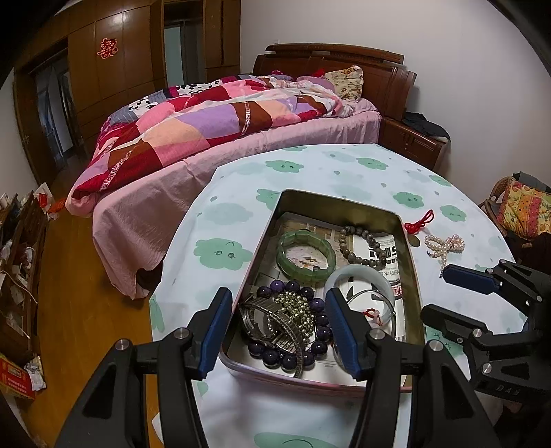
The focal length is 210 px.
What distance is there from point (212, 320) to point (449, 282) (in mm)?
192

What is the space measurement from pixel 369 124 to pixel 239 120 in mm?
1012

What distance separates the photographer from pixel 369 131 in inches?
51.92

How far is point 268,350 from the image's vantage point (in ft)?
0.47

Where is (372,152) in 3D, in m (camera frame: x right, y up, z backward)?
(0.220, 0.199, -0.432)

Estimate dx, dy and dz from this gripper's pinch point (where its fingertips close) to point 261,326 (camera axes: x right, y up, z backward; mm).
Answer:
(-12, -30, -16)

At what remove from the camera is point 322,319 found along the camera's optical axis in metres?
0.17

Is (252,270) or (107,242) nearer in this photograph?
(252,270)

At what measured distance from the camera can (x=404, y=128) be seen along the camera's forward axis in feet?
4.04

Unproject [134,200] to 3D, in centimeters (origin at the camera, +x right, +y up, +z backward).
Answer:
(-48.9, 12.7, -59.8)

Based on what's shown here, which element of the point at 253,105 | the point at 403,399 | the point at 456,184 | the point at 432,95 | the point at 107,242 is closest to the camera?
the point at 403,399

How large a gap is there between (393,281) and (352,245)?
0.07m

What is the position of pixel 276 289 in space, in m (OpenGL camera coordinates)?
(-0.001, -0.046, -0.186)

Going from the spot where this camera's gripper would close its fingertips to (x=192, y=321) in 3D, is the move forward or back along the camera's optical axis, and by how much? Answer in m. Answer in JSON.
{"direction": "back", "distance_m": 0.047}

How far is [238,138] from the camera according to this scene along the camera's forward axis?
2.723 feet

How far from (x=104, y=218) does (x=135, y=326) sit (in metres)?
0.49

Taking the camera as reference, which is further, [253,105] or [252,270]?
[253,105]

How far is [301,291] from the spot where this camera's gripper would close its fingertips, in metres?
0.06

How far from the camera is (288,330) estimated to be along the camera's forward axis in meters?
0.13

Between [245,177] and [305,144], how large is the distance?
0.79 metres

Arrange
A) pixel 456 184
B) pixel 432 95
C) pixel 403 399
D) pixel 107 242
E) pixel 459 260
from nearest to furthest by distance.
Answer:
pixel 403 399 < pixel 459 260 < pixel 107 242 < pixel 432 95 < pixel 456 184

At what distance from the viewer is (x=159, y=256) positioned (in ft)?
2.52

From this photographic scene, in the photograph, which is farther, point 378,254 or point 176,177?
point 176,177

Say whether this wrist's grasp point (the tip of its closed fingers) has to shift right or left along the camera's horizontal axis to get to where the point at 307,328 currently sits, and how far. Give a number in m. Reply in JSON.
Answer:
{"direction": "right", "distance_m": 0.025}

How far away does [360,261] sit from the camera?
22.1 centimetres

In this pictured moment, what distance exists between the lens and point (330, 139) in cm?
109.7

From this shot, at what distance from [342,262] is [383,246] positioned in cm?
6.1
